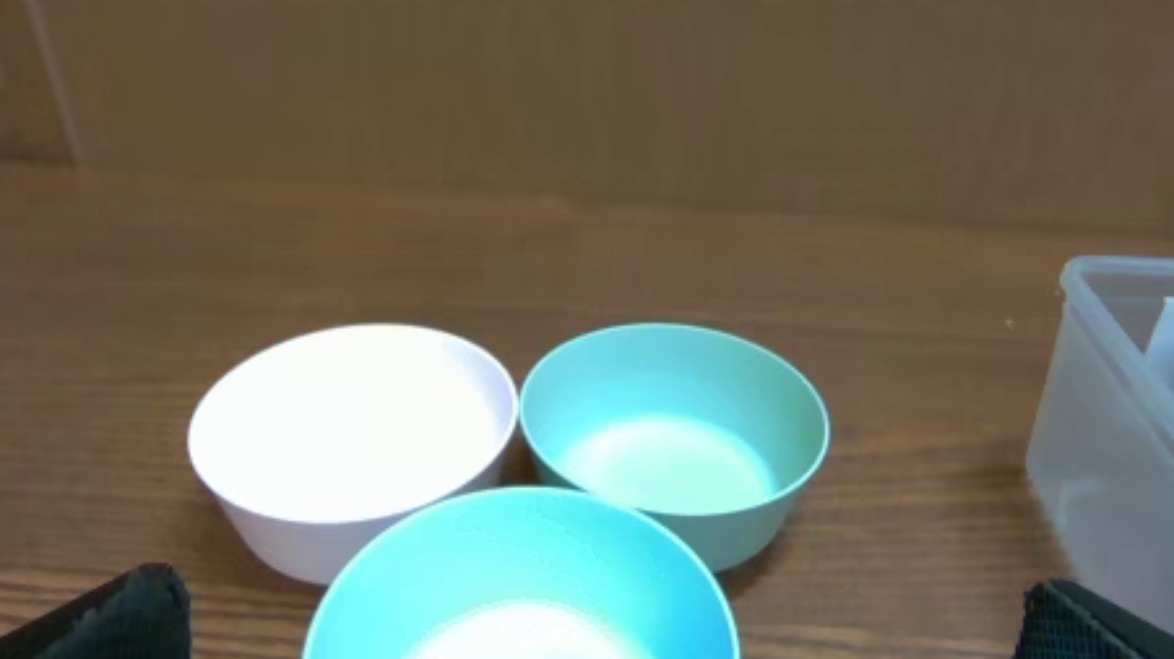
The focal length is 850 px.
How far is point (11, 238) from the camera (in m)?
0.534
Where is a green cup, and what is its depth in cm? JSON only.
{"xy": [675, 423], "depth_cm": 38.6}
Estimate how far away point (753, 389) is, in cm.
37.0
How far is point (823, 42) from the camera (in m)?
0.556
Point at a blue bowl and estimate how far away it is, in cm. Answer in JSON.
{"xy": [519, 649], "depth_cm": 27.8}
